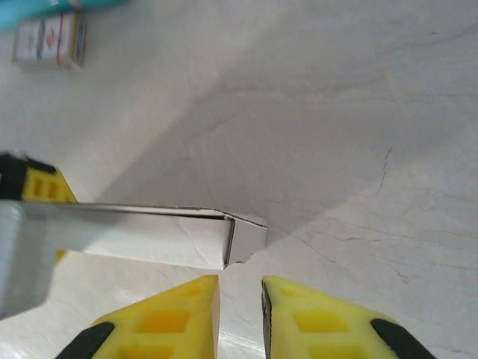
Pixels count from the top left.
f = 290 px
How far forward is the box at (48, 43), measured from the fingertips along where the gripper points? 31.1 cm.
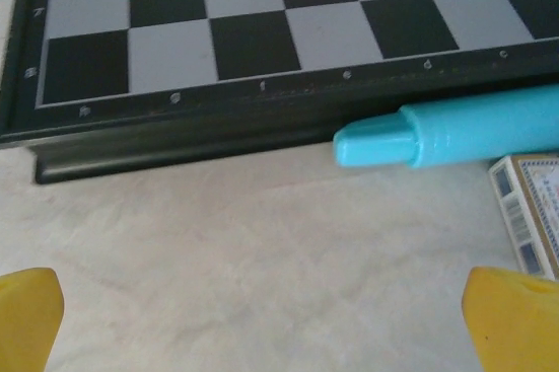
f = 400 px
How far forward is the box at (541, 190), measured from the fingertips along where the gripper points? 8.5 cm.
